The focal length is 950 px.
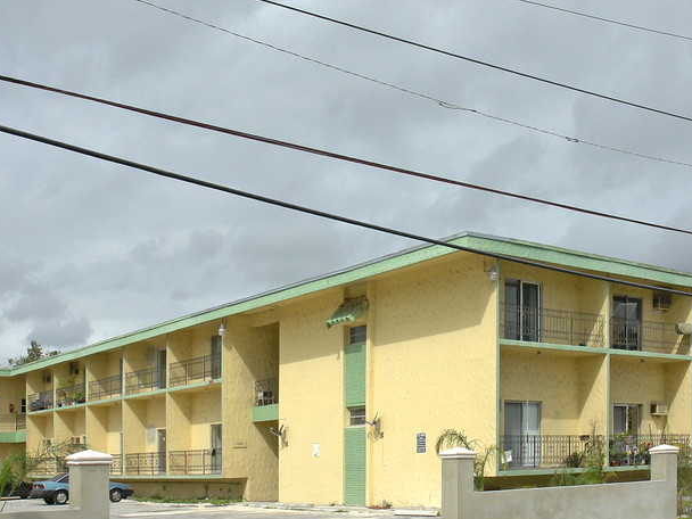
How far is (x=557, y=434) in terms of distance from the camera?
26026mm

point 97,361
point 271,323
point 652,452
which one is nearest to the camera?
point 652,452

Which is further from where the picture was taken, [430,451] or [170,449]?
[170,449]

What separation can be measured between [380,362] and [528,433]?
5.25 metres

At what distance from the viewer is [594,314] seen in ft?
86.8

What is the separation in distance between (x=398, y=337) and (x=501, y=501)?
1186 centimetres

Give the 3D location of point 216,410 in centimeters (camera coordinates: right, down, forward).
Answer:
(-514, 603, 3806)

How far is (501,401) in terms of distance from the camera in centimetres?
2455

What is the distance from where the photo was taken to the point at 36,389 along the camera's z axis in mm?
57094

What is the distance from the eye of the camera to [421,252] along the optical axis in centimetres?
2495

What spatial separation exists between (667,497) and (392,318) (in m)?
10.9

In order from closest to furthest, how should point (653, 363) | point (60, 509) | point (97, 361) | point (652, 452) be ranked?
point (60, 509) → point (652, 452) → point (653, 363) → point (97, 361)

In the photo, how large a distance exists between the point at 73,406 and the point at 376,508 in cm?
2559

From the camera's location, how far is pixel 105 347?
4543 cm

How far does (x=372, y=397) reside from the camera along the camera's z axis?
93.7 ft

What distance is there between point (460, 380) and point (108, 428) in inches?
1082

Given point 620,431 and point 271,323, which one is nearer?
point 620,431

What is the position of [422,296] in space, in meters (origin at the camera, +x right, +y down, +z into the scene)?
(2.20, 1.06, 27.07)

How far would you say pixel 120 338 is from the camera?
4391 centimetres

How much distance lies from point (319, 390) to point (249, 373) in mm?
5706

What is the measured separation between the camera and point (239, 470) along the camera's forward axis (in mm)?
35273

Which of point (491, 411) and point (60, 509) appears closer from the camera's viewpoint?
point (60, 509)

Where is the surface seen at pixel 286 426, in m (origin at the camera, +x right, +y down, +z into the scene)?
(-2.09, 5.85, 33.23)
